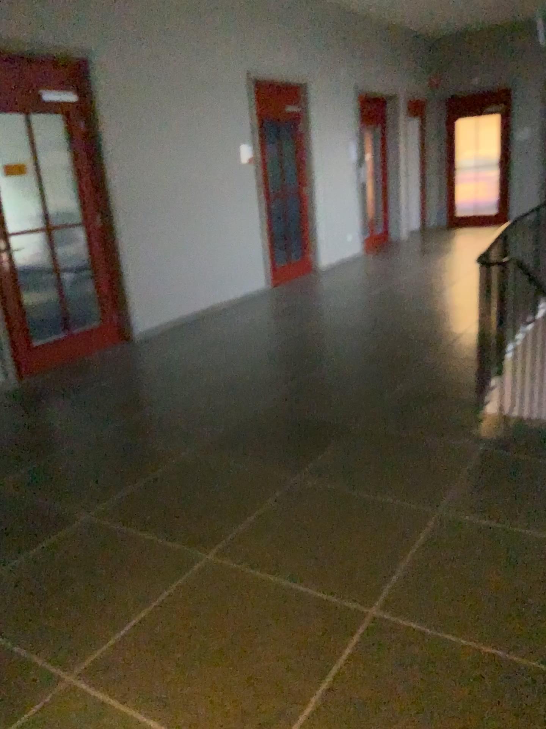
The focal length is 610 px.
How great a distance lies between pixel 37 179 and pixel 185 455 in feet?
9.39

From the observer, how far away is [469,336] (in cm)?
496

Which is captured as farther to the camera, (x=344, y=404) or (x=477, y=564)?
(x=344, y=404)

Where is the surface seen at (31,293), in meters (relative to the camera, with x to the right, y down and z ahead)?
(-1.90, -0.50, 4.84)

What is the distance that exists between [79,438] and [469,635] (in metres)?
2.47

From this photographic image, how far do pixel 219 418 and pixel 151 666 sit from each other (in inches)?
76.3

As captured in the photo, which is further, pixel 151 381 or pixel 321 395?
pixel 151 381

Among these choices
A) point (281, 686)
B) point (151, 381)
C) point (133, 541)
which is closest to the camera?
point (281, 686)

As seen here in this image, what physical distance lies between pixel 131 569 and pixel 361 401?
6.21 ft

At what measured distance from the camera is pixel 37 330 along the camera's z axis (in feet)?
16.0

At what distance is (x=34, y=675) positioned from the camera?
187cm

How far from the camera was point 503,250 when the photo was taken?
11.6ft

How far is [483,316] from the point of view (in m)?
3.43

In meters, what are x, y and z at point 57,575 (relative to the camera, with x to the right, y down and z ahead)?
(-0.82, 0.83, 2.34)

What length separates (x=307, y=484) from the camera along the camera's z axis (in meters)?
2.85

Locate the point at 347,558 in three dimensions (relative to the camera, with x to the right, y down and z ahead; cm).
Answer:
(28, 75, 229)

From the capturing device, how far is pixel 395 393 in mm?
3887

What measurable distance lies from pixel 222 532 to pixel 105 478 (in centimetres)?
85

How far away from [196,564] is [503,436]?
5.56ft

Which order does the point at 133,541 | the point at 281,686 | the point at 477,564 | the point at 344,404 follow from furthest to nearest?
the point at 344,404
the point at 133,541
the point at 477,564
the point at 281,686

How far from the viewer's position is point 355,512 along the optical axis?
259 centimetres

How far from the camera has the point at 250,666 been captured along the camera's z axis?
5.98ft
